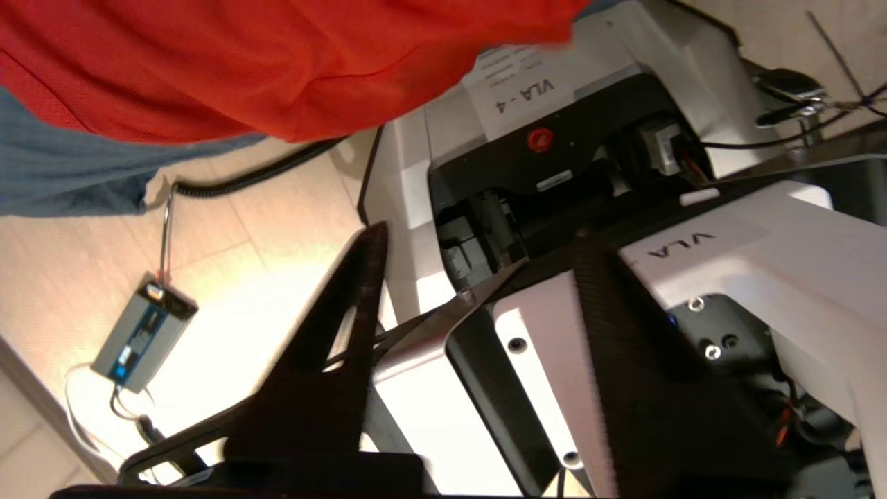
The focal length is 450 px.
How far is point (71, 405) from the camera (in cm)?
98.4
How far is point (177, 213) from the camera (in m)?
0.823
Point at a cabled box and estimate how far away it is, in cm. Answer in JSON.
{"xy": [143, 333], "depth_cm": 88.1}
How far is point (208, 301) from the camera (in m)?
0.898
